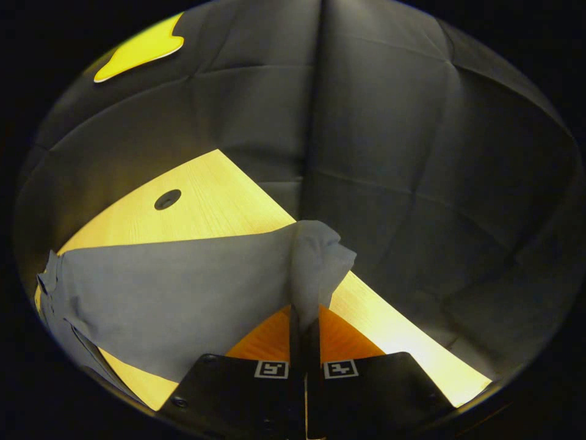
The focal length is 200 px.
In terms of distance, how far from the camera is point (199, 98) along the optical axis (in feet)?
0.926

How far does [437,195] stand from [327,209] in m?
0.277

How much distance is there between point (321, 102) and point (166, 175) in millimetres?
367

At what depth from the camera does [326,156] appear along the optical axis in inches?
16.45

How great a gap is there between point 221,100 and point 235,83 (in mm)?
51

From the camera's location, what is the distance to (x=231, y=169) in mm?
305

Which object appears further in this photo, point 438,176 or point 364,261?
point 364,261

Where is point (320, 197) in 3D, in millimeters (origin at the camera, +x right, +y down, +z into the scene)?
(68, -66, 488)

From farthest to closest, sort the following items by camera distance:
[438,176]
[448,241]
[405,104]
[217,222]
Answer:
1. [448,241]
2. [438,176]
3. [405,104]
4. [217,222]

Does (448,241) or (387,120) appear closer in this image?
(387,120)

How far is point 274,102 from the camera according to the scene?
0.358 metres

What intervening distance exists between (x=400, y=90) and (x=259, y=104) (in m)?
0.291

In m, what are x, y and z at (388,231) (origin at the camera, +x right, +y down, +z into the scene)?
(0.240, 0.033, 0.451)

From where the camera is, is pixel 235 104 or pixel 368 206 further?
pixel 368 206

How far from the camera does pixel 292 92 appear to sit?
346 mm

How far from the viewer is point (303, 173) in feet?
1.608

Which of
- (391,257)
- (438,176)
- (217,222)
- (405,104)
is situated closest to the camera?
(217,222)

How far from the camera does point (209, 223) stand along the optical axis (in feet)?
0.690

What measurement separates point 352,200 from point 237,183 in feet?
0.934

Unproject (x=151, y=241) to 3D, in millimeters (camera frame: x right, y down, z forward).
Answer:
(-179, 29, 200)

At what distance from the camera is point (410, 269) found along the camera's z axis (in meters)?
0.478

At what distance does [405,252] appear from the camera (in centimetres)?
45.9

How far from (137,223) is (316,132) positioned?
1.333 feet
